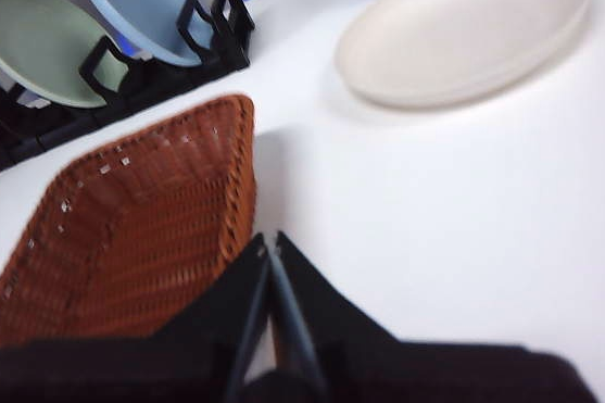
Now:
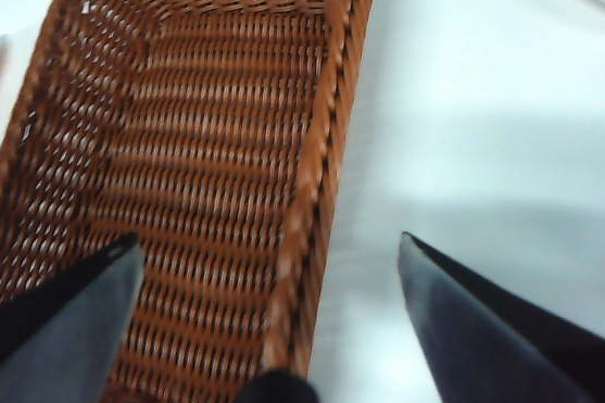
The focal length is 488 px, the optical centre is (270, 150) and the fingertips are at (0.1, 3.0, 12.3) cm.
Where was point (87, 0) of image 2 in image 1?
[65, 203]
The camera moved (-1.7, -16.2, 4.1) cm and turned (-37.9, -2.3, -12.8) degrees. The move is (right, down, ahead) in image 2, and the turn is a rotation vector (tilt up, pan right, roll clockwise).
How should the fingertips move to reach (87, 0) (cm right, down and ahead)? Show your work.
In image 1: (65, 203)
Lens distortion: small
Without the rotation = (65, 203) rotated by (37.9, 2.3, 12.8) degrees = (83, -206)
Parallax in y = -206 - 0 = -206 px
Pixels from centre = -206 - 150 = -356 px
Depth = (focal length * move down - pixels from centre * move ahead) / parallax = (488 * (-16.2) - (-356) * 4.1) / (-206) = (-7905.6 - (-1459.6)) / (-206) = -6446 / (-206) = 31.3 cm
Right of the camera = (x - centre x) * depth / focal length = (87 - 270) * 31.3 / 488 = -11.7 cm
Down from the camera = (y - centre y) * depth / focal length = (0 - 150) * 31.3 / 488 = -9.6 cm
Offset = (right, down, depth) - fingertips = (-11.7, -9.6, 31.3) - (0.1, 3.0, 12.3) = (-11.8, -12.6, 19.0) cm
Between the fingers? no
